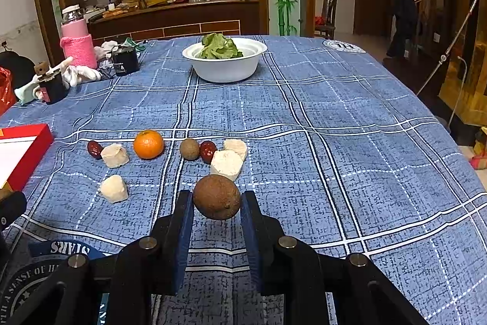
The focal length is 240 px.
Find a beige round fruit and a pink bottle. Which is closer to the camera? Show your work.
Beige round fruit: at (216, 193), depth ~ 11.1 cm
Pink bottle: at (76, 43), depth ~ 48.0 cm
Comparison: 11.1 < 48.0
Closer to the camera: beige round fruit
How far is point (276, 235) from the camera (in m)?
0.081
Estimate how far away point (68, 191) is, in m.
0.213
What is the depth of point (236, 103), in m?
0.333
